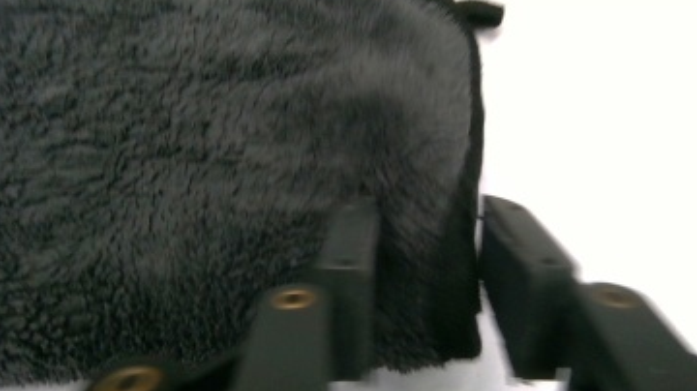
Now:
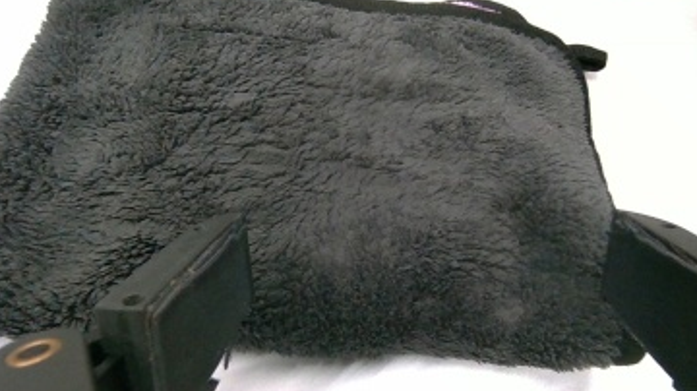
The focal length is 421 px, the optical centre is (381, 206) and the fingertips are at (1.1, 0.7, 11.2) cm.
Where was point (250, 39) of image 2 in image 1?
[69, 19]
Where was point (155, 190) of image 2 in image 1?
out of view
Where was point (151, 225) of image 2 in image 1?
out of view
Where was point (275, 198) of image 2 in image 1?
[87, 207]
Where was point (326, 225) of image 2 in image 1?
[146, 233]
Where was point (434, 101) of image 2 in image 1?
[286, 76]
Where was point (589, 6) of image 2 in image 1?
out of view
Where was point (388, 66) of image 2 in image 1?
[235, 40]
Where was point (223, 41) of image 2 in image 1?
[34, 24]
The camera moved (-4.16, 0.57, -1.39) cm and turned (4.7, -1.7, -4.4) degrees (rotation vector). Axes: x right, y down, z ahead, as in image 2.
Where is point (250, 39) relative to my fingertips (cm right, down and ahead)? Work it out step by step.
In image 1: (69, 19)
Lens distortion: small
With the camera's turn undone = (69, 19) rotated by (-4.7, 1.7, 4.4) degrees = (111, 41)
Disparity in x = 111 - 250 = -139 px
Pixels from centre = 111 - 381 = -270 px
Depth = (focal length · move right - pixels from centre · move ahead) / disparity = (421 · (-4.16) - (-270) · (-1.39)) / (-139) = (-1751.36 - 375.3) / (-139) = -2126.66 / (-139) = 15.3 cm
Right of the camera = (x - centre x) · depth / focal length = (250 - 381) · 15.3 / 421 = -4.8 cm
Down from the camera = (y - centre y) · depth / focal length = (39 - 206) · 15.3 / 421 = -6.1 cm
Offset = (right, down, depth) - fingertips = (-4.8, -6.1, 15.3) - (1.1, 0.7, 11.2) = (-5.9, -6.8, 4.1) cm
Between the fingers? no
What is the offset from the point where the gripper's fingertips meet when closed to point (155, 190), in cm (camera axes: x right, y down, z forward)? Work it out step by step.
In image 1: out of view, so can't triangulate
Estimated depth ≈ 11.9 cm
Right of the camera = (x - centre x) · depth / focal length = (155 - 381) · 11.9 / 421 = -6.4 cm
Down from the camera = (y - centre y) · depth / focal length = (190 - 206) · 11.9 / 421 = -0.5 cm
Offset = (right, down, depth) - fingertips = (-6.4, -0.5, 11.9) - (1.1, 0.7, 11.2) = (-7.5, -1.2, 0.7) cm
Between the fingers? no
